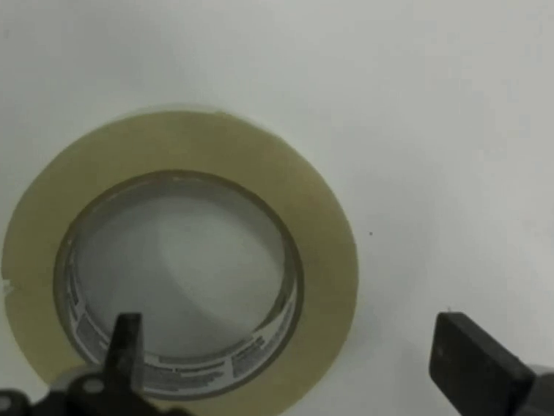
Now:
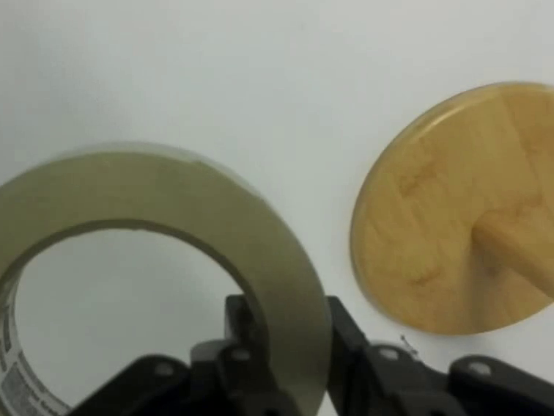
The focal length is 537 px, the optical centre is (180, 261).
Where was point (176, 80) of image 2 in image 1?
[370, 29]
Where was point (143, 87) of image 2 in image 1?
[314, 54]
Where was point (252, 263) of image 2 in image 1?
moved
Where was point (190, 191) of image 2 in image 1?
moved
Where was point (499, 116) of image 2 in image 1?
out of view
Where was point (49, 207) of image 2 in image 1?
moved
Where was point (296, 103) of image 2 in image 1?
out of view
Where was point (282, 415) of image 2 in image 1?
on the gripper
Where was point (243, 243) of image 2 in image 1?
moved
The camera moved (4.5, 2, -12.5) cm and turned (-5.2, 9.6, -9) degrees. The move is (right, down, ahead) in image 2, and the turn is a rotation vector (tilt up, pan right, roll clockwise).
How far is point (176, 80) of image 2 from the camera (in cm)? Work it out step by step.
Same point in image 1: (370, 29)
Lens distortion: small
Without the rotation = (370, 29) rotated by (5.2, -9.6, 9) degrees = (316, 8)
Shift in x = 316 - 176 = 140 px
Pixels from centre = 316 - 180 = 136 px
Depth = (focal length · move right - pixels from centre · move ahead) / shift = (537 · 4.5 - 136 · (-12.5)) / 140 = (2416.5 - (-1700)) / 140 = 4116.5 / 140 = 29.4 cm
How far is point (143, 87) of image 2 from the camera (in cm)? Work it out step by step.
Same point in image 1: (314, 54)
Lens distortion: small
Without the rotation = (314, 54) rotated by (5.2, -9.6, 9) degrees = (259, 21)
Shift in x = 259 - 143 = 116 px
Pixels from centre = 259 - 180 = 79 px
Depth = (focal length · move right - pixels from centre · move ahead) / shift = (537 · 4.5 - 79 · (-12.5)) / 116 = (2416.5 - (-987.5)) / 116 = 3404 / 116 = 29.3 cm
